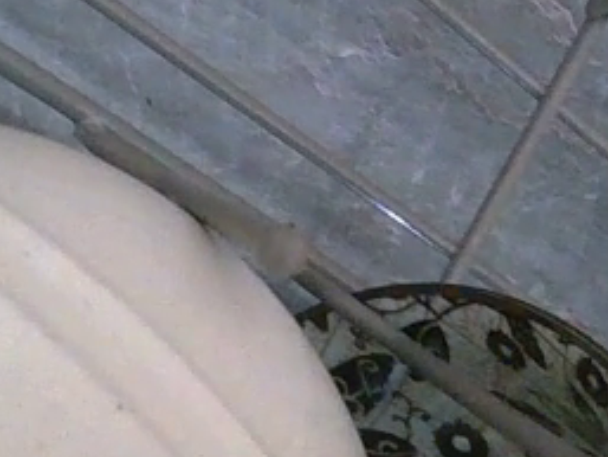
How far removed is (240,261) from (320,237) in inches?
4.54

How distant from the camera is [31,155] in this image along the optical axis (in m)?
0.088

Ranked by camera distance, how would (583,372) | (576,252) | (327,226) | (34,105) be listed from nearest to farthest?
(583,372) → (34,105) → (327,226) → (576,252)

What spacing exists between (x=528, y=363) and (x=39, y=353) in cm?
7.8

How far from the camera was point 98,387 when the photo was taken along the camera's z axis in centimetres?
7.0

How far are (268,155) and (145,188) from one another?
112mm

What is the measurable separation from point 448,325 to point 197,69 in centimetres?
9.0

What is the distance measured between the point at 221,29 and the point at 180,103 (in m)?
0.019

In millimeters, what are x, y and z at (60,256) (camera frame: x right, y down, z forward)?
(-20, 2, 75)

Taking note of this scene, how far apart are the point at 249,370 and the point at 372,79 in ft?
0.475

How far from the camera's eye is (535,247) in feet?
0.798

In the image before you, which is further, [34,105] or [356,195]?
[356,195]

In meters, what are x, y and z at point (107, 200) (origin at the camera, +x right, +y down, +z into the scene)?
(-0.019, -0.003, 0.088)

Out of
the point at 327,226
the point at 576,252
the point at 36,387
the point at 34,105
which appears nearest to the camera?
the point at 36,387

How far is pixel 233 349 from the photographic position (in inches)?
3.31

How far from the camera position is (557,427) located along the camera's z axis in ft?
0.422

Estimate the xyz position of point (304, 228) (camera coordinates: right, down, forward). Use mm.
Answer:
(0, 0, 215)

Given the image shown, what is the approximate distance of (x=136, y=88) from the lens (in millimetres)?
196

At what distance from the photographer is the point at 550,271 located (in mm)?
246

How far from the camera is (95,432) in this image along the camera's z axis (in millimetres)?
68

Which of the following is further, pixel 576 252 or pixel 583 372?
pixel 576 252

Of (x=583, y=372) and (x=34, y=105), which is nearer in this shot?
(x=583, y=372)

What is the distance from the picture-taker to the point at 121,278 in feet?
0.259
